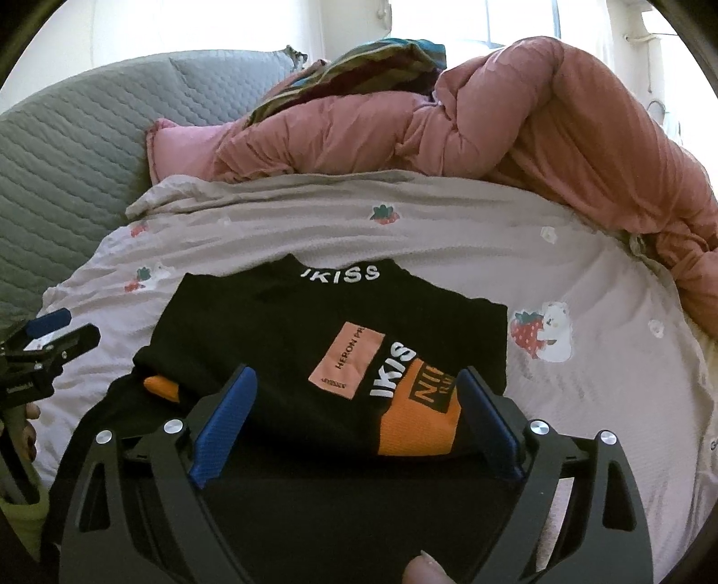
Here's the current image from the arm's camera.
(1) whats closer to the camera the garment at (278, 333) or the spot at (145, 223)
[A] the spot at (145, 223)
[B] the garment at (278, 333)
Solution: B
(2) The spot at (298, 362): less than 0.5 m from camera?
[A] Yes
[B] No
Solution: A
(3) Distance of the spot at (537, 336) from the lens?
[A] 0.149 m
[B] 0.088 m
[C] 0.251 m
Solution: C
(4) Figure out the depth difference between the spot at (260, 204) and the closer spot at (436, 344)
[A] 0.122 m
[B] 0.265 m
[C] 1.253 m
[D] 0.577 m
Solution: B
(5) is the spot at (498, 234) nearer to camera compared to the spot at (162, 127)
[A] Yes
[B] No
Solution: A
